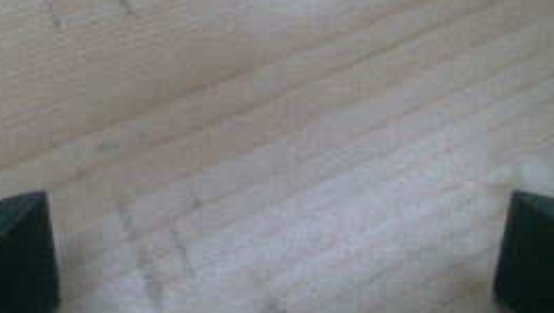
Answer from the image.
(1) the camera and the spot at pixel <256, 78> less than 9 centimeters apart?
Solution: no
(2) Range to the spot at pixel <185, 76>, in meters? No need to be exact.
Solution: 0.13 meters
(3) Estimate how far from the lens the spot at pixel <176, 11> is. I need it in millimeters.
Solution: 138 millimeters
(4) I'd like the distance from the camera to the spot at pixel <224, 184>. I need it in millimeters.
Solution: 116 millimeters
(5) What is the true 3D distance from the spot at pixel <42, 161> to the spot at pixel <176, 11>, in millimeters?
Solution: 60 millimeters
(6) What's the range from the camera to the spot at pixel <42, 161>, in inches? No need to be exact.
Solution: 4 inches
